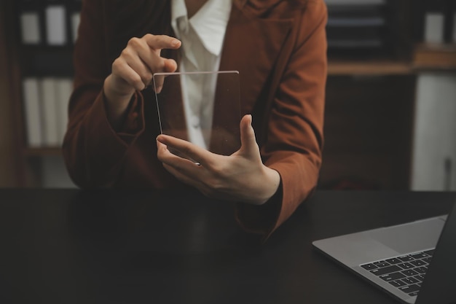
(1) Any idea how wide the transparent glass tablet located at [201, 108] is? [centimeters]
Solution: 11.7 centimeters
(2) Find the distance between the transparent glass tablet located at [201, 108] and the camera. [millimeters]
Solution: 1320 millimeters
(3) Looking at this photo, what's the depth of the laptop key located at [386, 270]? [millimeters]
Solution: 1159 millimeters
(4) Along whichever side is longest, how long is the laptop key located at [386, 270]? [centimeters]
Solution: 3.8 centimeters
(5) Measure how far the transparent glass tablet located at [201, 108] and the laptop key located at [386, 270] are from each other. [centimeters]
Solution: 36.2 centimeters
